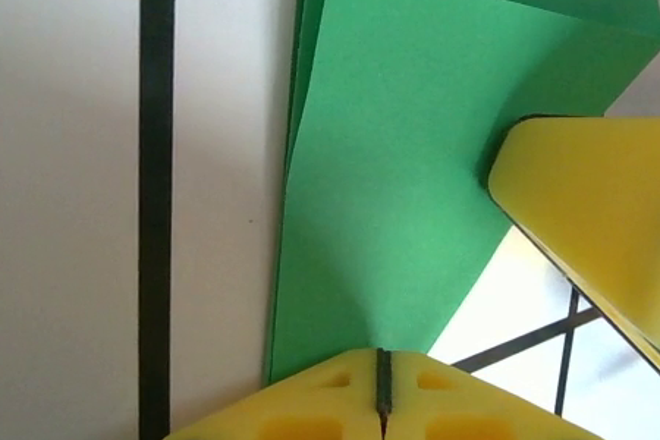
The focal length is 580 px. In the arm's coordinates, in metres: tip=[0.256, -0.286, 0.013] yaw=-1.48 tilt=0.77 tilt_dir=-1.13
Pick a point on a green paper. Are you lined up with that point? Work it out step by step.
Green paper: pixel (408, 138)
Where the gripper would land if it went straight down: (368, 370)
Gap right in the image ≈ 0.007 m
Gap up in the image ≈ 0.039 m
Image right, in the arm's axes = (cos(yaw), sin(yaw)) = (cos(-1.48), sin(-1.48)) = (0.091, -0.996)
Image up, in the arm's axes = (-sin(yaw), cos(yaw)) = (0.996, 0.091)
Move = gap right * image right + gap up * image up = 0.007 * (0.091, -0.996) + 0.039 * (0.996, 0.091) = (0.039, -0.003) m
New position = tip + move = (0.256, -0.286) + (0.039, -0.003) = (0.295, -0.289) m
Length of the move = sqrt(0.039^2 + (-0.003)^2) = 0.039 m
Lined up (within 0.02 m)? 0.039 >= 0.02, so no
